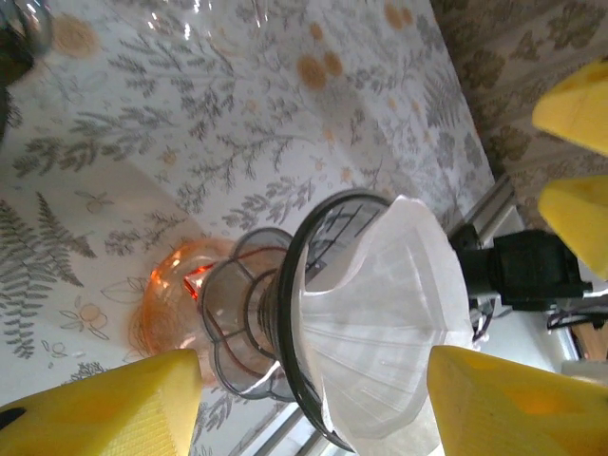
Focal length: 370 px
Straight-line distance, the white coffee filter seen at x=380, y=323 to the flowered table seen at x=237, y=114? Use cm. The distance is about 22.1 cm.
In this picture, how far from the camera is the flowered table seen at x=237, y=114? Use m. 0.322 m.
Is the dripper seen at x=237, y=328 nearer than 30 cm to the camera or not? Yes
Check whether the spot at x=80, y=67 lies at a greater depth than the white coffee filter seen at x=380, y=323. Yes
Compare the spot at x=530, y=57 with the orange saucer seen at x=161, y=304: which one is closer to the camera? It's the orange saucer seen at x=161, y=304.
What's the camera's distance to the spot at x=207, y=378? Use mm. Roughly 267 mm.
